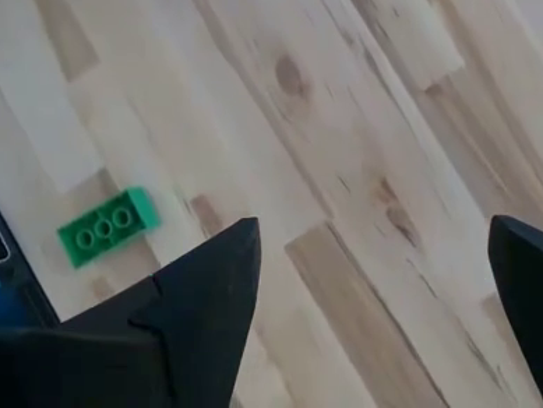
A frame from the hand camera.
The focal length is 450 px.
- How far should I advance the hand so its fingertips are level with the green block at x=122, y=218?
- 187mm or so.
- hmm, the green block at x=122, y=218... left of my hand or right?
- Left for the green block at x=122, y=218.
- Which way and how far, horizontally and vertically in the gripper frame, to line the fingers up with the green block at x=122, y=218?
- You'd move 163mm left and 98mm down.
